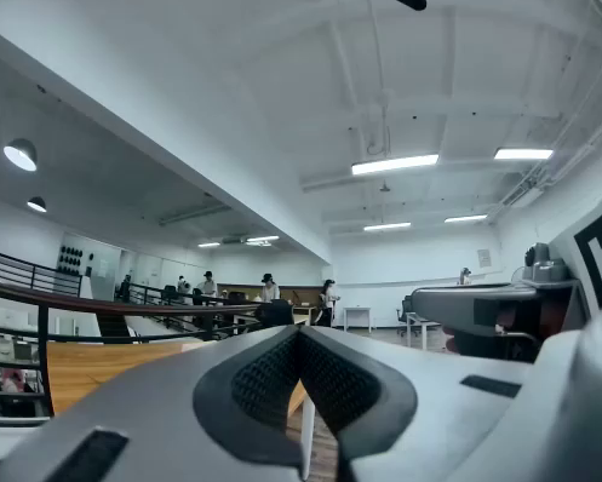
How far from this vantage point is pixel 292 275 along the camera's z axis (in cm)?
537.5

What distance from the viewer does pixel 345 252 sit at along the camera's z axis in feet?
16.982

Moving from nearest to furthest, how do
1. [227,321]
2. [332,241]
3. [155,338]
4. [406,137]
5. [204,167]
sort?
1. [155,338]
2. [204,167]
3. [406,137]
4. [227,321]
5. [332,241]

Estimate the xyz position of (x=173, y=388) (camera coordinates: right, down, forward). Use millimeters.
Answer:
(-45, 53, 47)

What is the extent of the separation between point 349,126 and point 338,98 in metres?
0.507

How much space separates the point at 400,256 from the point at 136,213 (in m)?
7.728

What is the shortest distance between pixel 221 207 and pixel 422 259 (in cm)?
546.8

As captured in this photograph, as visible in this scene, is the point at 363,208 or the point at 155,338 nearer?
the point at 155,338

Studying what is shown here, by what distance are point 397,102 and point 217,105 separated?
231.3cm

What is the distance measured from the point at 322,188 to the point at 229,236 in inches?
148.41

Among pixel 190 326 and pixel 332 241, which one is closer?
pixel 190 326

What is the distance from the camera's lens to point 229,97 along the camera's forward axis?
5.825 feet

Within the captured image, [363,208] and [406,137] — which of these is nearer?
[406,137]

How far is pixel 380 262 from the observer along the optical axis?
187.73 inches

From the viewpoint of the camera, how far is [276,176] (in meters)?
2.822

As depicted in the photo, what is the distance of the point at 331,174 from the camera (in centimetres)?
360.3

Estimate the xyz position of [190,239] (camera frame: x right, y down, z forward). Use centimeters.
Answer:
(-382.7, -4.9, 579.3)

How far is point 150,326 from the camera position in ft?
11.255

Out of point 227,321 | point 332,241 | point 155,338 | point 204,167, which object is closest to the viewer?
point 155,338

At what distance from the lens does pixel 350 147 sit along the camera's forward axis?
2.891 meters

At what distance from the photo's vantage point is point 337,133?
265.5cm

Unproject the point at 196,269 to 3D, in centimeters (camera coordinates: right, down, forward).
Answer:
(-351.0, 97.8, 565.8)

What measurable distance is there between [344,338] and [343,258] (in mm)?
5226
